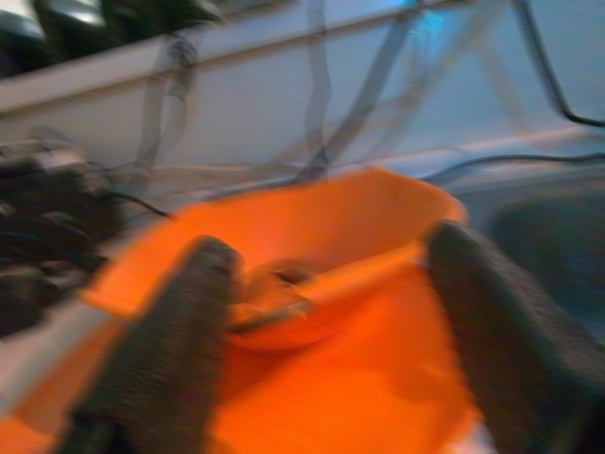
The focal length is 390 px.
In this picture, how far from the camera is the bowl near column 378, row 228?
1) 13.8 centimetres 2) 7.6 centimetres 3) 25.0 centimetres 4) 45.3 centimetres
3) 25.0 centimetres
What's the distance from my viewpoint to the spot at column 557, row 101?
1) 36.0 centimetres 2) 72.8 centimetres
1) 36.0 centimetres
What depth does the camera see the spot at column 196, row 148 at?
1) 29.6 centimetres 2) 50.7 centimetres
2) 50.7 centimetres
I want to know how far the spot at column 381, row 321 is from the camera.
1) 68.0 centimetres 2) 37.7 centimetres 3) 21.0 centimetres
3) 21.0 centimetres
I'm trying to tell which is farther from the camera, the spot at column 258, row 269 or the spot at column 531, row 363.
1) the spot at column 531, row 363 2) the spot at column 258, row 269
2) the spot at column 258, row 269
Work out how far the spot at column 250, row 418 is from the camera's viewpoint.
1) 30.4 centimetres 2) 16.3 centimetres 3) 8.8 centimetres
2) 16.3 centimetres
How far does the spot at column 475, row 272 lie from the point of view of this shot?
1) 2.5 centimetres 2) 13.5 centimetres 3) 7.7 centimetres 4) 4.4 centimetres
3) 7.7 centimetres
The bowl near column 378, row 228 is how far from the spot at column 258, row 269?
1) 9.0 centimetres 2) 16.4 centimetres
1) 9.0 centimetres
